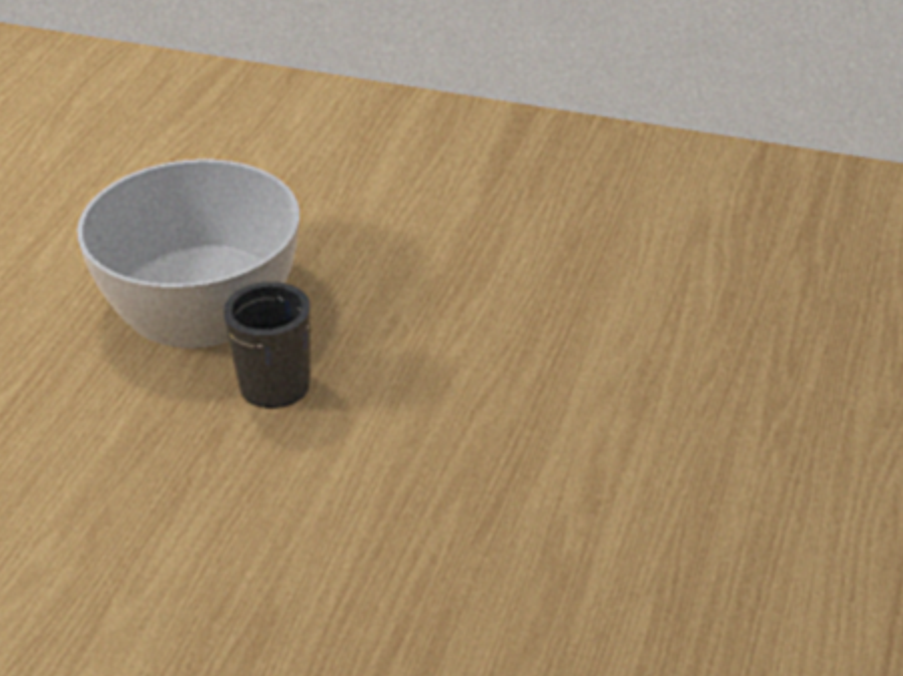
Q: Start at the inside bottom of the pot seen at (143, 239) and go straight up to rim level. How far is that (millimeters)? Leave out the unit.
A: 51
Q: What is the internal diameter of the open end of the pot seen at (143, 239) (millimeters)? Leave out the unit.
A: 121
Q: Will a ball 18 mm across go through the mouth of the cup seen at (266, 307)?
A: Yes
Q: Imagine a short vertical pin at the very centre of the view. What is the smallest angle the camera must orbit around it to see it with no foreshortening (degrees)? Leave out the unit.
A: 39
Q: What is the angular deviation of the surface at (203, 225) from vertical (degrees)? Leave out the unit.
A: 23
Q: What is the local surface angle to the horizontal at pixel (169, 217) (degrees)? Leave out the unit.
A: 70
